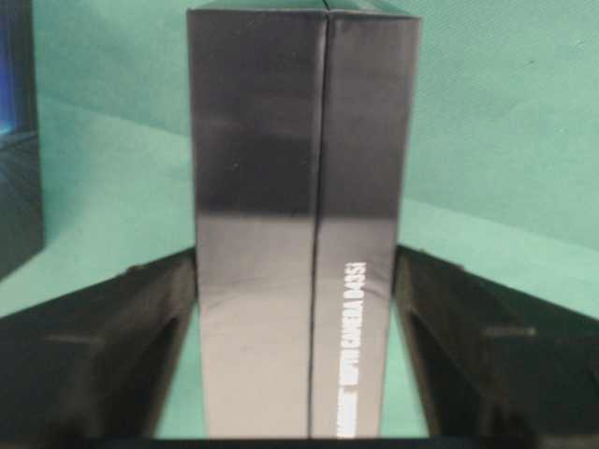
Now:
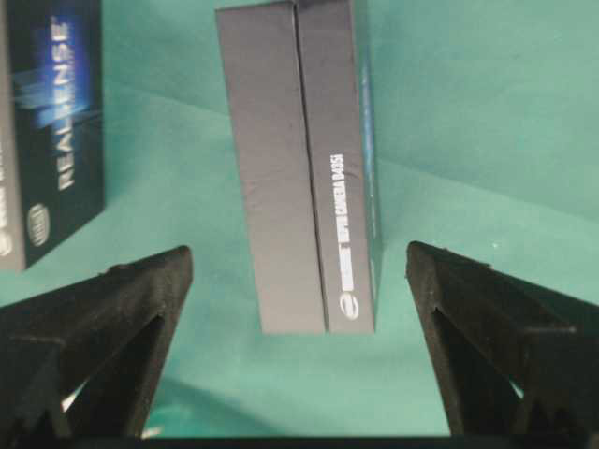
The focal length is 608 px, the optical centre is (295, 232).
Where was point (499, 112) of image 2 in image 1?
[511, 133]
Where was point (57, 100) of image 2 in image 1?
out of view
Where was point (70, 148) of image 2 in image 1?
out of view
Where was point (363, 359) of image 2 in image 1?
hidden
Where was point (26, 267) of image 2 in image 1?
out of view
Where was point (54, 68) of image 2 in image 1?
out of view
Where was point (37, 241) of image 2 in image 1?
out of view
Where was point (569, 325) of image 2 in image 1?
on the gripper
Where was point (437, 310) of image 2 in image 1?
on the gripper
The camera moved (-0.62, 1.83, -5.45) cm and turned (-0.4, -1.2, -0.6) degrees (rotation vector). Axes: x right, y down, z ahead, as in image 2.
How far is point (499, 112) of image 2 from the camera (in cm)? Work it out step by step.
In image 1: (511, 133)
Lens distortion: small
Corrected for the turn = (511, 133) rotated by (0.4, 1.2, 0.6) degrees = (527, 130)
Shift in x = 527 - 499 = 28 px
Pixels from centre = 527 - 295 = 232 px
Depth = (focal length * move right - pixels from centre * move ahead) / shift = (608 * (-0.62) - 232 * (-5.45)) / 28 = (-376.96 - (-1264.4)) / 28 = 887.44 / 28 = 31.7 cm
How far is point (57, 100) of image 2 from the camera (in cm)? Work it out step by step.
In image 1: out of view, so can't triangulate
Depth: about 29.4 cm
